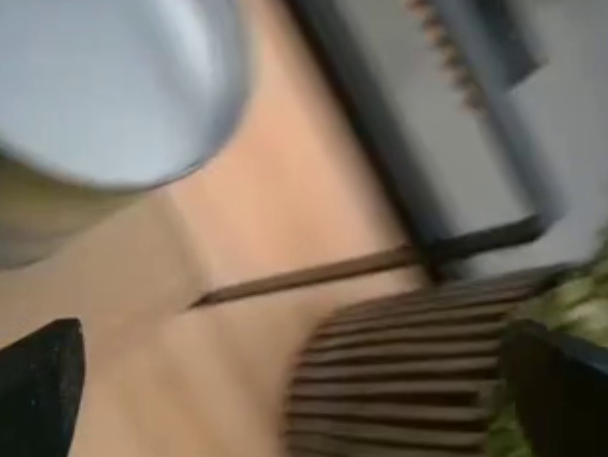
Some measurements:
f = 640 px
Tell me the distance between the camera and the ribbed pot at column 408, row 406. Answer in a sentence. The ribbed pot at column 408, row 406 appears at a camera distance of 0.239 metres.
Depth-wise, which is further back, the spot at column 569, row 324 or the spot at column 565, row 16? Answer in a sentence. Of the spot at column 569, row 324 and the spot at column 565, row 16, the more distant from the viewpoint is the spot at column 565, row 16.
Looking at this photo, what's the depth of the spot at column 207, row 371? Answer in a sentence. The spot at column 207, row 371 appears at a camera distance of 0.278 metres.
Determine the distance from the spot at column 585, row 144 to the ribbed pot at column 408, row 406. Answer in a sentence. The distance separating the spot at column 585, row 144 and the ribbed pot at column 408, row 406 is roughly 2.335 metres.
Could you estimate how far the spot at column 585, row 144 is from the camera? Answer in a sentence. In this image, the depth of the spot at column 585, row 144 is roughly 2.343 metres.
